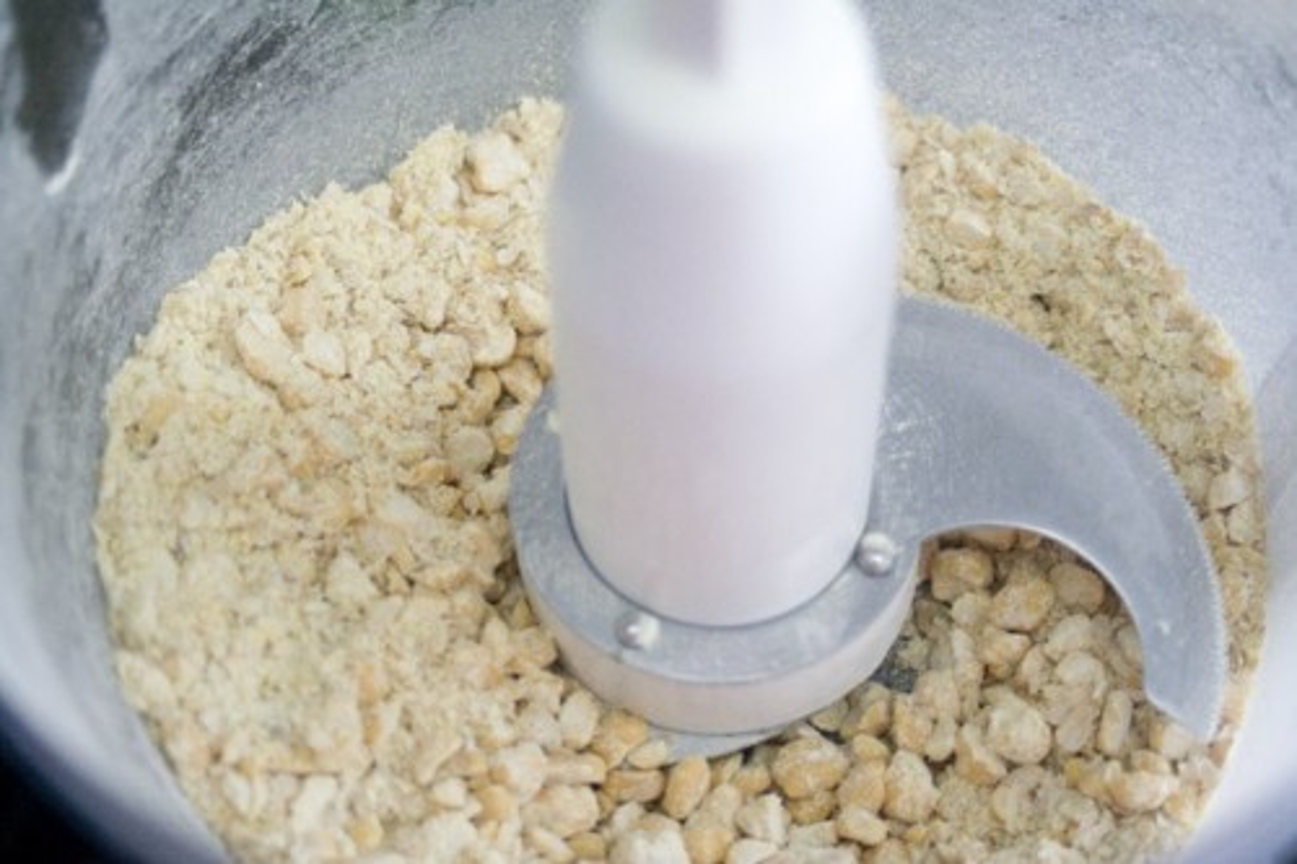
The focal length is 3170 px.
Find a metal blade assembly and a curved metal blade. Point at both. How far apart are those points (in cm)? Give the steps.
Metal blade assembly: pixel (924, 486), depth ≈ 44.1 cm
Curved metal blade: pixel (1051, 486), depth ≈ 44.0 cm
Difference in the image plane ≈ 1.8 cm
Depth difference = 44.1 - 44.0 = 0.1 cm
Straight-line distance = √(difference in the image plane² + depth difference²) = √(1.8² + 0.1²) = 1.8 cm
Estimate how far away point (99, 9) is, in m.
0.44
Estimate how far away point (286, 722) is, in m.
0.42
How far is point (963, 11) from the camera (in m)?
0.49
